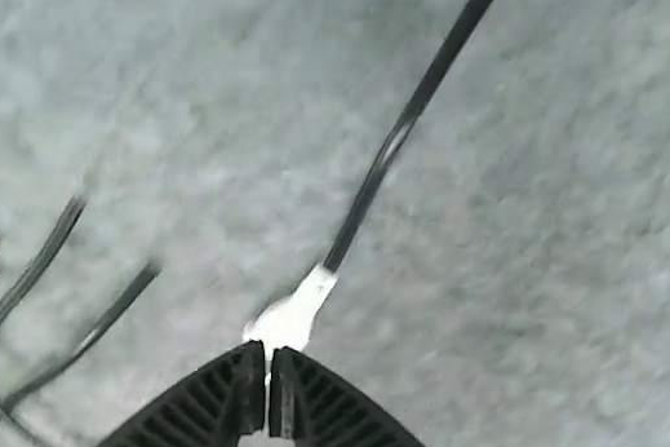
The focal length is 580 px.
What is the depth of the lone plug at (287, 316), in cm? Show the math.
Real size ≈ 2.0 cm
Opposite edges: (273, 303), (309, 338)
Size in the image = sqrt((309 - 273)^2 + (338 - 303)^2) = 50 px
Depth = focal length * real size / size in the image = 580 * 2.0 / 50 = 23.2 cm
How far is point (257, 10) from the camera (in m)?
0.192
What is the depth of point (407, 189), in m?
0.209
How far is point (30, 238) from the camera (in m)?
0.224
